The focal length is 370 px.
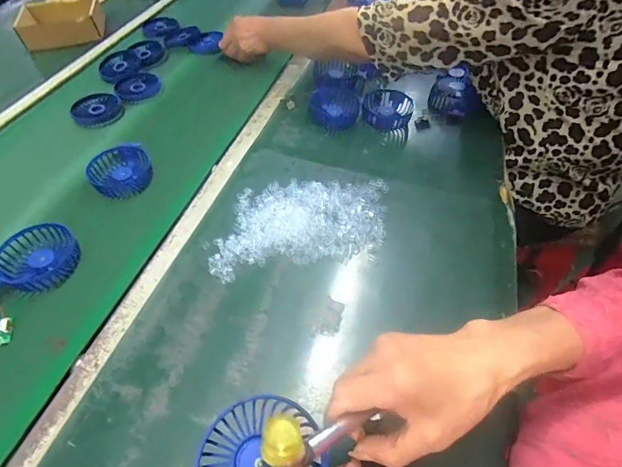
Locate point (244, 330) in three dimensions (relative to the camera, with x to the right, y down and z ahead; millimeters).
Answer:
(-73, 107, 410)

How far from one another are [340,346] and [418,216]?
0.734ft

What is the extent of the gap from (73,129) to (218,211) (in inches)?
13.53

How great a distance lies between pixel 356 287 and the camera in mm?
450

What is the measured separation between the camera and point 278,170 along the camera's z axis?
0.572 metres

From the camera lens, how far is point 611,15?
1.515 feet

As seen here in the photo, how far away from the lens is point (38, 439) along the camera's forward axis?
347 millimetres

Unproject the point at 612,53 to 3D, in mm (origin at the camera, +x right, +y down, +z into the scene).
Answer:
(400, -238, 493)

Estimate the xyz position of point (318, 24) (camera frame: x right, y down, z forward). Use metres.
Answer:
(0.013, -0.338, 0.601)

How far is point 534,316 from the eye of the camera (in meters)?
0.305

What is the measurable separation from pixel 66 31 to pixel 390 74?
0.701 metres

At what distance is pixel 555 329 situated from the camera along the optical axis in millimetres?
288

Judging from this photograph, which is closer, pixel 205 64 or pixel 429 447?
pixel 429 447

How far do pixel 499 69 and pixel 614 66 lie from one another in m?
0.145

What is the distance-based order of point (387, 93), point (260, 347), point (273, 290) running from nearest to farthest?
point (260, 347) → point (273, 290) → point (387, 93)

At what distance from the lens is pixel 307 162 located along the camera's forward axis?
581 mm

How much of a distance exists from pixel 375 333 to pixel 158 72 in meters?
0.646

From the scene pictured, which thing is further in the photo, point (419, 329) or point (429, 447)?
point (419, 329)

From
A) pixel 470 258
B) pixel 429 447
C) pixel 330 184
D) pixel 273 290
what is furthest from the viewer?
pixel 330 184

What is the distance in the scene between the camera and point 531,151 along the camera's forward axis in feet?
2.028

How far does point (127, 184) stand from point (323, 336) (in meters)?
0.367

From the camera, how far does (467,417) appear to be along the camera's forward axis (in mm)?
245

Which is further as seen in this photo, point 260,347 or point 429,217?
point 429,217
